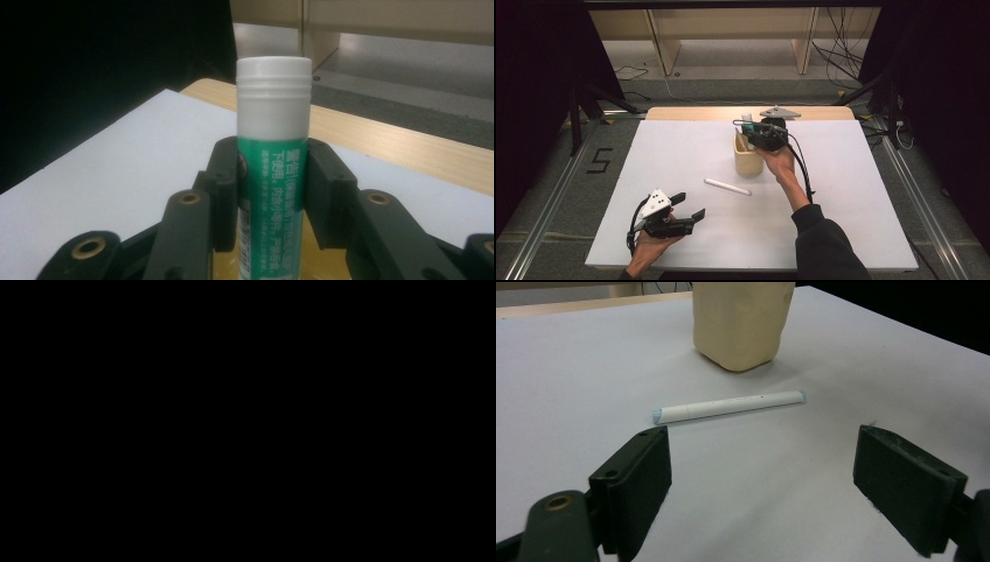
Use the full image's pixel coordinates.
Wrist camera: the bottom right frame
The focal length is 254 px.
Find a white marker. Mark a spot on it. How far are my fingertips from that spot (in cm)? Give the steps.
Where the fingertips would meet: pixel (764, 439), depth ≈ 11.4 cm
White marker: pixel (729, 406), depth ≈ 22.6 cm
Forward = object depth - fingertip depth = 22.6 - 11.4 = 11.2 cm
Right of the fingertips ≈ -2.1 cm
Down from the fingertips ≈ -2.2 cm
Total distance = √(forward² + right² + down²) = √(11.2² + (-2.1)² + (-2.2)²) = 11.6 cm
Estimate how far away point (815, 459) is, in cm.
20.6
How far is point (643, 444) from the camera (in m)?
0.082
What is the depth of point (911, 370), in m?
0.357
